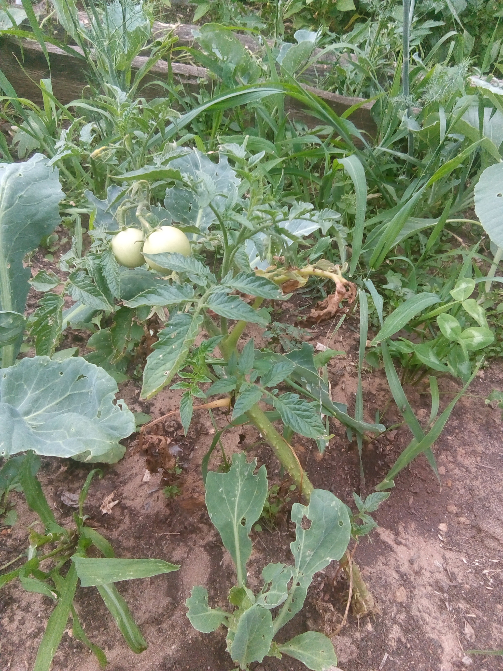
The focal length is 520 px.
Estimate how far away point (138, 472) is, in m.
0.706
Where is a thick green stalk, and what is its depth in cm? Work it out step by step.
Location: (281, 450)
Edges: (252, 407), (310, 494)
Size in the image = sqrt((310 - 252)^2 + (494 - 407)^2) = 105 px
True size: about 12.3 cm
Distance = focal length * true size / size in the image = 520 * 12.3 / 105 = 60.9 cm
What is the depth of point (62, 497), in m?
0.680
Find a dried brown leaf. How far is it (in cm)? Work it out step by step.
Location: (332, 304)
Edges: (306, 324), (355, 286)
Size in the image = sqrt((355 - 306)^2 + (324 - 286)^2) = 62 px
True size: about 7.3 cm
Distance = focal length * true size / size in the image = 520 * 7.3 / 62 = 61.2 cm
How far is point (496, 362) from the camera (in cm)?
84.5
